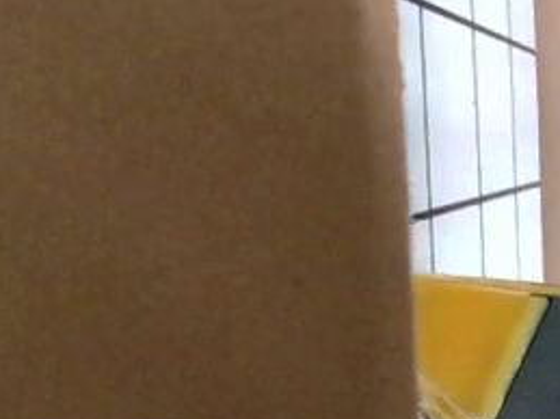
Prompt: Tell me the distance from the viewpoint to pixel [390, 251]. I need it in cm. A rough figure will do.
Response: roughly 7 cm

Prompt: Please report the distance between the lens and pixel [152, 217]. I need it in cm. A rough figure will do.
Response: roughly 7 cm

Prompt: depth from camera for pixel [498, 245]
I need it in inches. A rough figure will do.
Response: roughly 22 in

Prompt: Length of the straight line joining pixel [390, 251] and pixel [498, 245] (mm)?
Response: roughly 498 mm

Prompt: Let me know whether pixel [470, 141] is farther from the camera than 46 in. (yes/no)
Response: no

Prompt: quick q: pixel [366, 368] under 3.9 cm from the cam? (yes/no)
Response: no

